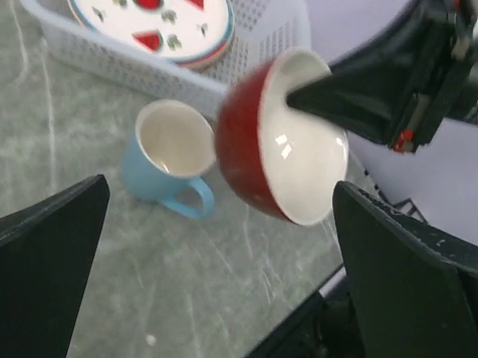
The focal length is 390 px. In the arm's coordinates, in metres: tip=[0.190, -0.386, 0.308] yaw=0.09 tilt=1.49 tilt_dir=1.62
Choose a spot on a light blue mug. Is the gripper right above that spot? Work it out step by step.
Light blue mug: at (170, 153)
Where the gripper would land: (72, 313)
Offset right in the picture ~ 0.059 m
Offset up in the picture ~ 0.169 m
Picture right, in the arm's axes = (cos(yaw), sin(yaw)) = (cos(0.09), sin(0.09)) = (0.996, 0.090)
Picture up, in the arm's axes = (-sin(yaw), cos(yaw)) = (-0.090, 0.996)
Move = offset right * picture right + offset up * picture up = 0.059 * (0.996, 0.090) + 0.169 * (-0.090, 0.996) = (0.044, 0.174) m
New position = tip + move = (0.190, -0.386) + (0.044, 0.174) = (0.234, -0.212) m
Distance to move = sqrt(0.044**2 + 0.174**2) = 0.179 m
Lined up (within 0.02 m)? 0.179 >= 0.02, so no
